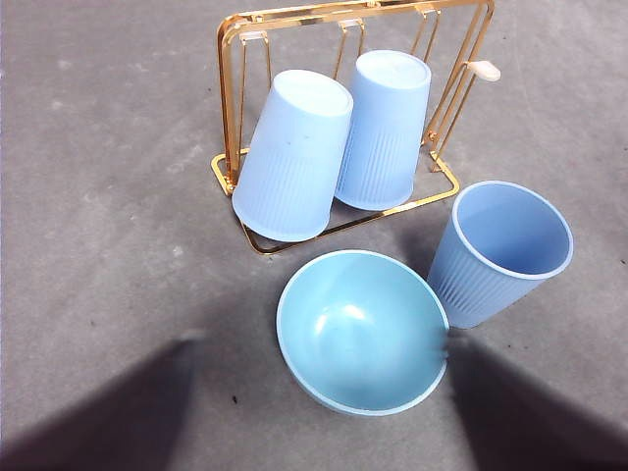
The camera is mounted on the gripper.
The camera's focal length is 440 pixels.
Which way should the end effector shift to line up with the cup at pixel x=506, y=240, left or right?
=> Right
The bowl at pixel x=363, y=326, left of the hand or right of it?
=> Right
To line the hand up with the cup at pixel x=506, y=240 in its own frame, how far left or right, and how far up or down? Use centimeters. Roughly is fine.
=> 15 centimeters right; 6 centimeters down
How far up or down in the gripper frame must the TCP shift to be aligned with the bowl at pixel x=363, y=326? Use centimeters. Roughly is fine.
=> 12 centimeters down
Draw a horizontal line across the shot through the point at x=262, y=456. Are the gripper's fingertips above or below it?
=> Above
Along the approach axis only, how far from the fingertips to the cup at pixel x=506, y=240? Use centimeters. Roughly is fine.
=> 23 centimeters
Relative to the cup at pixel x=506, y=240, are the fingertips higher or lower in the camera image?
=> Lower
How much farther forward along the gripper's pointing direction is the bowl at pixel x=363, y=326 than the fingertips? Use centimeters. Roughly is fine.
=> 20 centimeters
